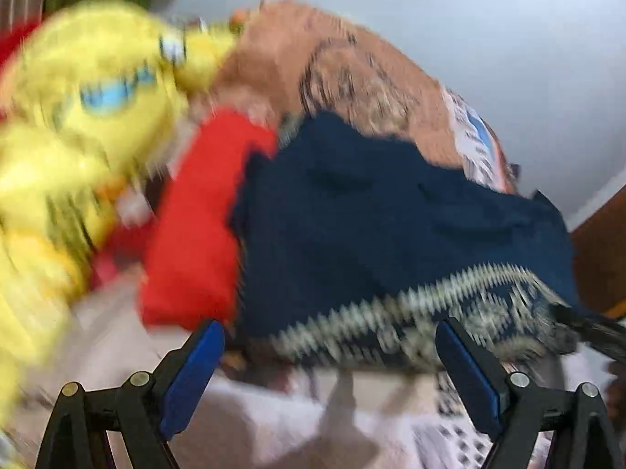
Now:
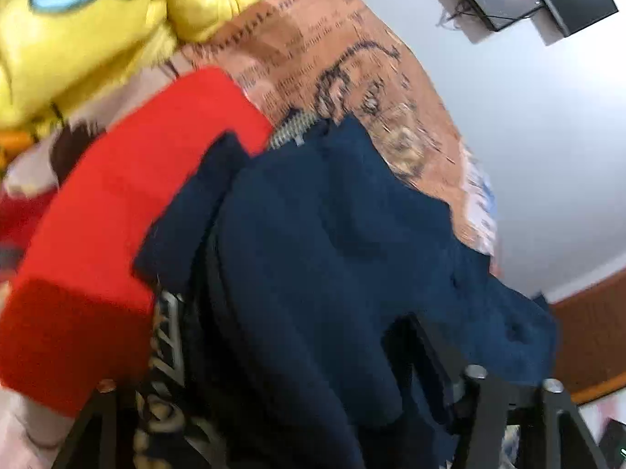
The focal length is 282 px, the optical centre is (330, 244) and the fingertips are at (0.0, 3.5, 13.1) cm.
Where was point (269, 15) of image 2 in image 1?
[245, 55]
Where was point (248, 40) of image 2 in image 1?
[238, 77]
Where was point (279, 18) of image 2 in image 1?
[252, 55]
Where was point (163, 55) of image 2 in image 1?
[184, 109]
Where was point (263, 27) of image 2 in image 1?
[244, 65]
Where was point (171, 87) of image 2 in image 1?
[200, 135]
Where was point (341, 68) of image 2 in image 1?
[312, 71]
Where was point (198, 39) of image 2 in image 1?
[203, 88]
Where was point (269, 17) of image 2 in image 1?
[246, 57]
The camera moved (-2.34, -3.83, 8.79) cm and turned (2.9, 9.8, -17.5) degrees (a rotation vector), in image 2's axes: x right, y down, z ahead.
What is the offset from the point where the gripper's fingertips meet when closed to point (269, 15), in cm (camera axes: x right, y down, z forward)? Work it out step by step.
Same point in image 1: (245, 55)
Lens distortion: too large to triangulate
Depth by eye ≈ 19.0 cm
Right of the camera ≈ -5.6 cm
Down from the camera ≈ -20.9 cm
Offset = (right, down, depth) - fingertips = (-5.6, -20.9, 19.0) - (0.0, 3.5, 13.1) = (-5.6, -24.4, 5.9) cm
Would the fingertips close on that exact spot? no
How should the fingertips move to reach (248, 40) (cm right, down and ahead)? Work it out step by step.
Same point in image 1: (238, 77)
Lens distortion: too large to triangulate
Depth by eye ≈ 20.1 cm
Right of the camera ≈ -7.5 cm
Down from the camera ≈ -18.6 cm
Offset = (right, down, depth) - fingertips = (-7.5, -18.6, 20.1) - (0.0, 3.5, 13.1) = (-7.5, -22.1, 7.0) cm
Would the fingertips close on that exact spot? no
